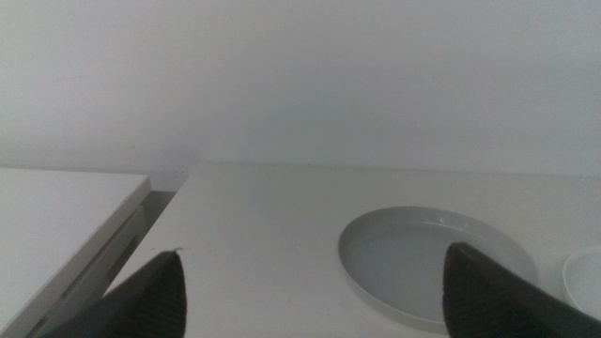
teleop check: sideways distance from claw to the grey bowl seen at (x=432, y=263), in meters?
0.133m to the right

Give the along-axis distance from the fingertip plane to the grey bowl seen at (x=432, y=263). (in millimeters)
276mm

